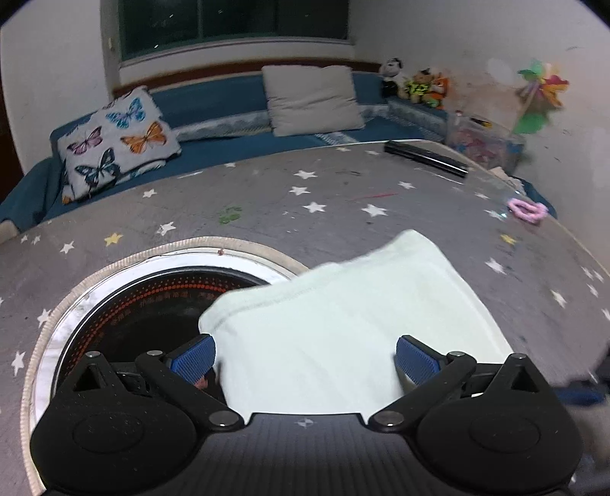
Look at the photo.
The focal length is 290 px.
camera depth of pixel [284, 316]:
7.0 inches
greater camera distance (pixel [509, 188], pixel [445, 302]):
pixel [509, 188]
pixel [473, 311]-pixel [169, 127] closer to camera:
pixel [473, 311]
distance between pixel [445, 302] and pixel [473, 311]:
0.9 inches
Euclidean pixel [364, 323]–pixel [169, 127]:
60.5 inches
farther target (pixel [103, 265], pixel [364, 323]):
pixel [103, 265]
